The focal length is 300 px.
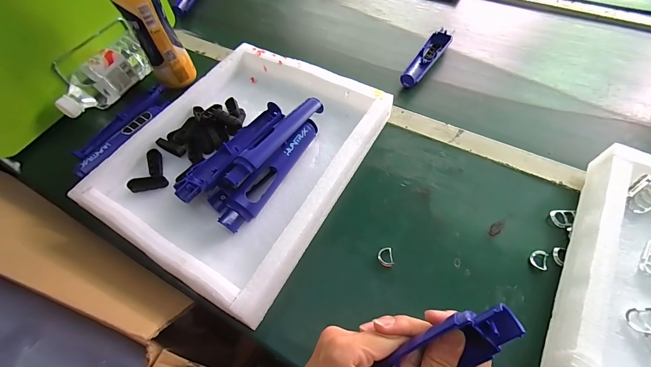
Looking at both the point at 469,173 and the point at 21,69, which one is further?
the point at 21,69

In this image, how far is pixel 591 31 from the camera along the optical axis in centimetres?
59.2

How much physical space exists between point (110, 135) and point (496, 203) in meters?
0.56

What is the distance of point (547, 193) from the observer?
39.3cm

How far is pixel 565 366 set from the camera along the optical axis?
251 millimetres

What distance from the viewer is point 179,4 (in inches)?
26.36

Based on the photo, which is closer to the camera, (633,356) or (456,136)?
(633,356)

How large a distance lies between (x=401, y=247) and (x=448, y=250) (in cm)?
5.5

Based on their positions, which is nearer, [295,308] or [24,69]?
[295,308]

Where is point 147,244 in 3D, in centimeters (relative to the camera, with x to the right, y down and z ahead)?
(-20.1, 6.9, 34.2)

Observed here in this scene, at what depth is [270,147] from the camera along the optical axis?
37.6 cm

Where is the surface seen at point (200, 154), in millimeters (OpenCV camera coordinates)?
(-175, -40, 424)

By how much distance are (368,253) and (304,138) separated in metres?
0.17

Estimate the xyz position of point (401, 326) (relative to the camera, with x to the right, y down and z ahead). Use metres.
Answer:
(0.058, 0.110, 0.234)

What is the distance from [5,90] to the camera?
1.677 ft

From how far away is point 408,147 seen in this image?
1.468 ft

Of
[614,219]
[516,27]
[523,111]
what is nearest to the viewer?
[614,219]

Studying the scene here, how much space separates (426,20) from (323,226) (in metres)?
0.51

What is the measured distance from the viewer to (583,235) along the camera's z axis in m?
0.32

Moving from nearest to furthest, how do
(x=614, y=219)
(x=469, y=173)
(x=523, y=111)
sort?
(x=614, y=219) < (x=469, y=173) < (x=523, y=111)

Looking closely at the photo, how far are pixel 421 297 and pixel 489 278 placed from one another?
0.08 m

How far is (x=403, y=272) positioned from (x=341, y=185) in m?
0.13

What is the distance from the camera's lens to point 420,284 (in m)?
0.34
